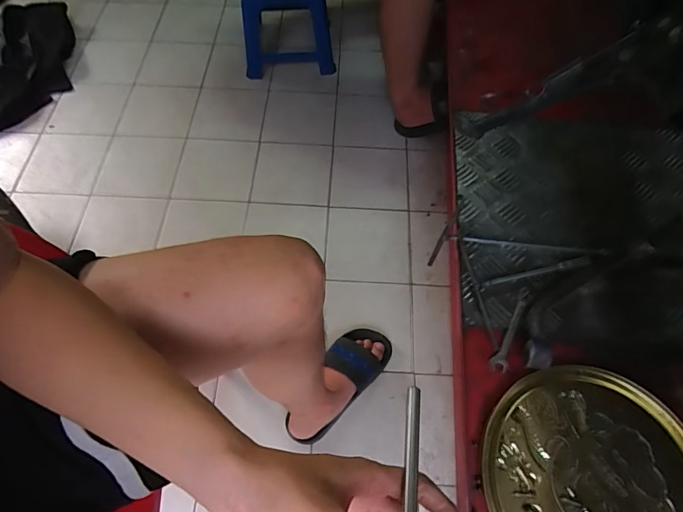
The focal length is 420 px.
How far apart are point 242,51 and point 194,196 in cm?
55.2

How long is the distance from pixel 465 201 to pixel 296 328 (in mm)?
390

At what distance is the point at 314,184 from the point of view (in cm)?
108.7

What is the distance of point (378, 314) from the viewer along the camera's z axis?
906 mm

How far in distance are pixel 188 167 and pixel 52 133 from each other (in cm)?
40.9

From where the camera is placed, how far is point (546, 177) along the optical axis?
0.709m

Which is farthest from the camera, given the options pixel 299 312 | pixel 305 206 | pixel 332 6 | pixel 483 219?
pixel 332 6

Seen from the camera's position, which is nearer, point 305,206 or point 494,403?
point 494,403

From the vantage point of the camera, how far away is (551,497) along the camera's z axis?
0.474m

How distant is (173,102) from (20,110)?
0.436 m

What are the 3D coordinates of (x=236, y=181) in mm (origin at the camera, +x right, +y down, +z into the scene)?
(-275, -194, 1093)

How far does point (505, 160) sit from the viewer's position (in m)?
0.718

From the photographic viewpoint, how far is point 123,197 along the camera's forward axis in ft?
3.477

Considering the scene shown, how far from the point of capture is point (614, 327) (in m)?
0.593

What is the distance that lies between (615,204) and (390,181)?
55.2 cm

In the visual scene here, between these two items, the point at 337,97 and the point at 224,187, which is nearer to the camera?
the point at 224,187

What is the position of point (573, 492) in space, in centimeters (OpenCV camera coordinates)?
(26.5, 27.0, 47.7)

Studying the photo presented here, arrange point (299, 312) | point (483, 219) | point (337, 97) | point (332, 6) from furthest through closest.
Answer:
point (332, 6) → point (337, 97) → point (483, 219) → point (299, 312)

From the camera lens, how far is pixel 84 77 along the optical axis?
1.307 m

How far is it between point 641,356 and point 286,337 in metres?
0.481

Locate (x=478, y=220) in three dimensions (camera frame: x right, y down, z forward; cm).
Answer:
(21.4, -5.6, 65.3)

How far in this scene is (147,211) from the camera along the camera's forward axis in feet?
3.489

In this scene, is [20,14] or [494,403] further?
[20,14]
